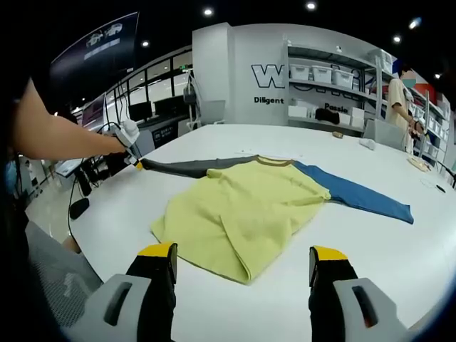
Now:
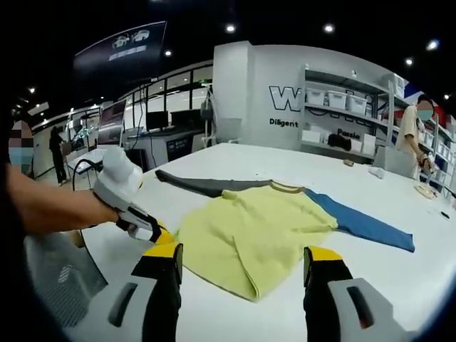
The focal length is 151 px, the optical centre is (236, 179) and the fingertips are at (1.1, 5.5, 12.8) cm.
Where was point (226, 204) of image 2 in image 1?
[212, 183]
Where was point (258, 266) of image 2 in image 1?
[248, 245]
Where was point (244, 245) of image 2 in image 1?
[231, 224]
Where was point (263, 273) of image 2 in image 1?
[253, 252]
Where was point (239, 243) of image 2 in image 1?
[227, 222]
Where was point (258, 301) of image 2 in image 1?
[251, 283]
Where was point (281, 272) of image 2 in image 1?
[273, 249]
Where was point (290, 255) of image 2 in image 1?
[281, 230]
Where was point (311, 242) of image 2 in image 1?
[303, 216]
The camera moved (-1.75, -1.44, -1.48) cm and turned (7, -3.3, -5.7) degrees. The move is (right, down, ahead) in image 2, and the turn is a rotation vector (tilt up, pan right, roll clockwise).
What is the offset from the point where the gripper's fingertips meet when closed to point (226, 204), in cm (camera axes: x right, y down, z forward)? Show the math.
In image 1: (212, 183)
Lens distortion: small
With the camera's turn undone = (212, 183) rotated by (-7, 3.3, 5.7) degrees = (219, 199)
Shift in x = 219 − 226 = -7 px, too small to triangulate
Estimated depth ≈ 39.4 cm
Right of the camera ≈ -2.6 cm
Down from the camera ≈ 6.8 cm
From the fingertips = (right, down, depth) − fingertips = (-2.6, 6.8, 39.4) − (1.1, 5.5, 12.8) = (-3.7, 1.3, 26.6) cm
Would the fingertips close on that exact spot? no
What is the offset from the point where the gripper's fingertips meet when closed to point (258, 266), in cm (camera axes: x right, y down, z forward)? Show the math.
In image 1: (248, 245)
Lens distortion: too large to triangulate
Estimated depth ≈ 21.7 cm
Right of the camera ≈ 3.6 cm
Down from the camera ≈ 14.5 cm
From the fingertips = (right, down, depth) − fingertips = (3.6, 14.5, 21.7) − (1.1, 5.5, 12.8) = (2.5, 9.0, 8.9) cm
Would the fingertips close on that exact spot? no
